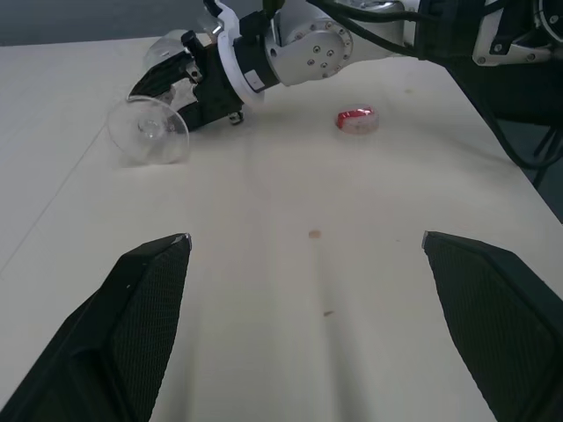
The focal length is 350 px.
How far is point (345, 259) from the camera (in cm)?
22.3
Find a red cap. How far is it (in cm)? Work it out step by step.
Pixel: (356, 120)
Edges: (335, 119), (378, 119)
Size in the image = 378 − 335 = 43 px
Real size ≈ 4.0 cm
Depth = focal length × real size / size in the image = 350 × 4.0 / 43 = 32.6 cm
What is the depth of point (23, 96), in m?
0.448
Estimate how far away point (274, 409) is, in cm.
16.5
